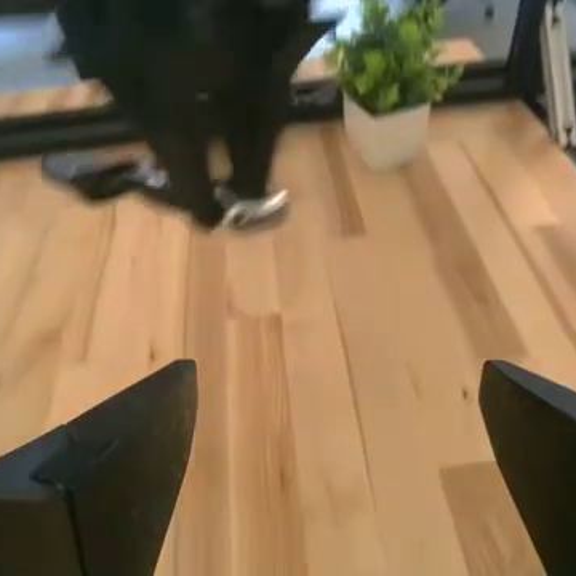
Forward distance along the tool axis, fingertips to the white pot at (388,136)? 43.0 centimeters
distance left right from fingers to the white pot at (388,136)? right 7.3 centimeters
